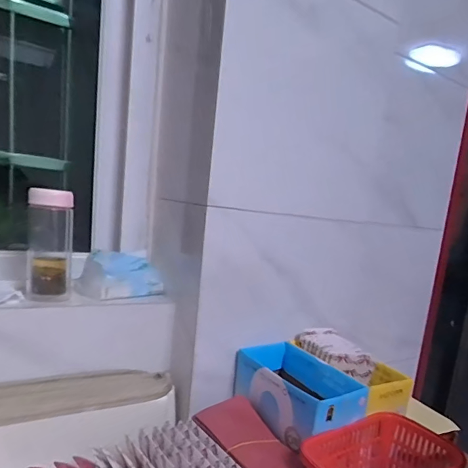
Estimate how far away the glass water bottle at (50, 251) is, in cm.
69.2
